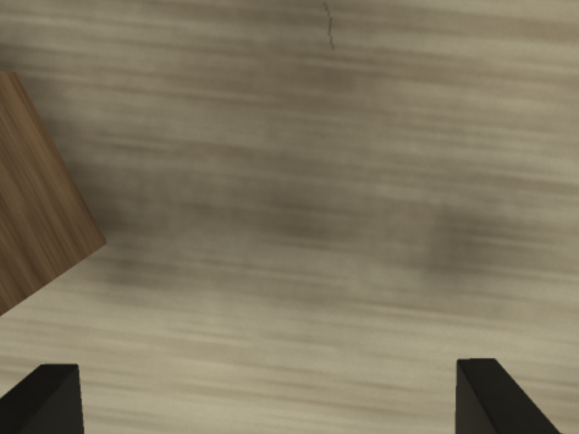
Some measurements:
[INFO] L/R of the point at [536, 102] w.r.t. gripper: right
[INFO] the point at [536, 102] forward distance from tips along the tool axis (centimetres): 4.1
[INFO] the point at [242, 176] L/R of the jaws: left
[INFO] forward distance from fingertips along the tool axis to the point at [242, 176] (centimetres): 4.5
